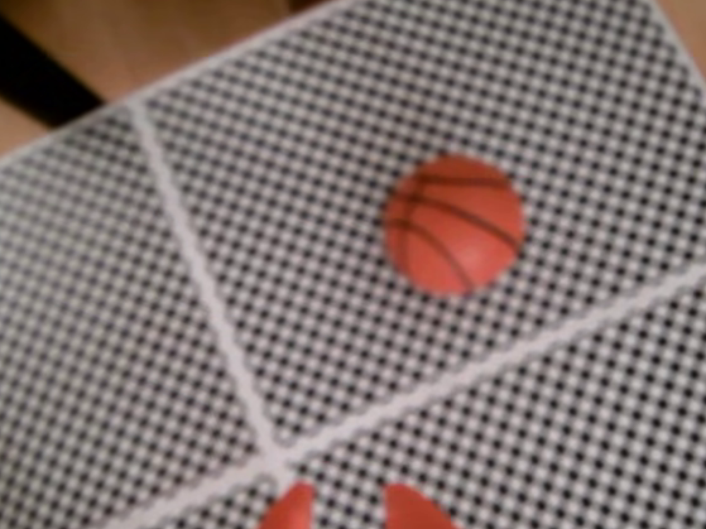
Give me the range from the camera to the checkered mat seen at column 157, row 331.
Around 222 mm.
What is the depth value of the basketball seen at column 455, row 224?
Around 167 mm.
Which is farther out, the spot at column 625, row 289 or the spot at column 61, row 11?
The spot at column 61, row 11.
